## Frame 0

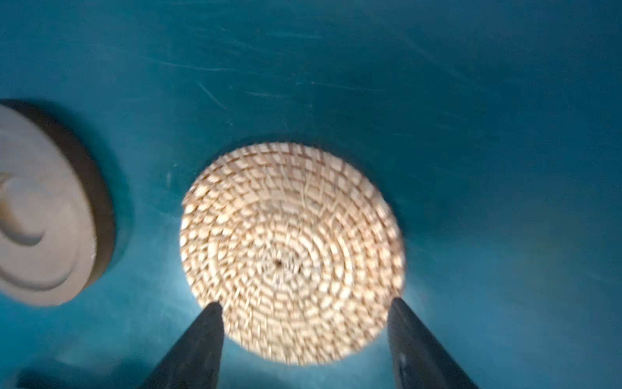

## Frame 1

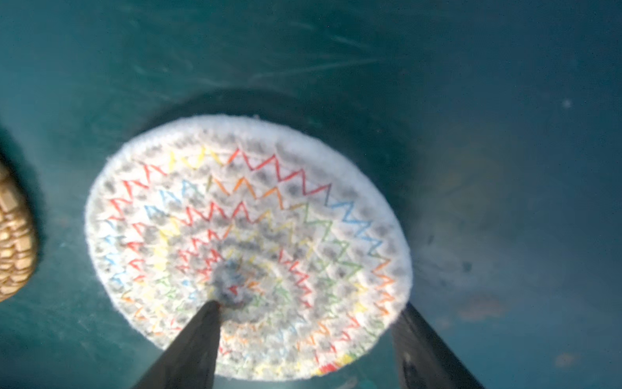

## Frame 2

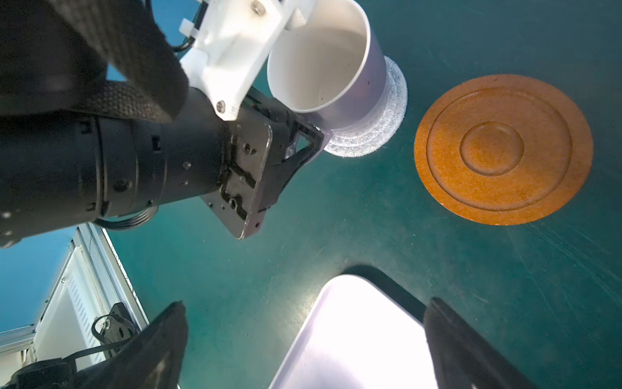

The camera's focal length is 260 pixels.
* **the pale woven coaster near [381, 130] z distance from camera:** 250mm
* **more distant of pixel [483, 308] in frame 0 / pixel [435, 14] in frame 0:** pixel [483, 308] in frame 0
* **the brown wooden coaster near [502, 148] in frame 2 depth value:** 208mm
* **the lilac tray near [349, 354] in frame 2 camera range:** 258mm
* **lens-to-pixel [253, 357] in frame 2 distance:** 308mm
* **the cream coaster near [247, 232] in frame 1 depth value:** 79mm
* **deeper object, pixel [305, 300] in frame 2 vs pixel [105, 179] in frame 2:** pixel [305, 300] in frame 2
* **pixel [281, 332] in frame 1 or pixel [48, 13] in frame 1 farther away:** pixel [281, 332] in frame 1
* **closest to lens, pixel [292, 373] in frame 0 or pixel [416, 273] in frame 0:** pixel [416, 273] in frame 0
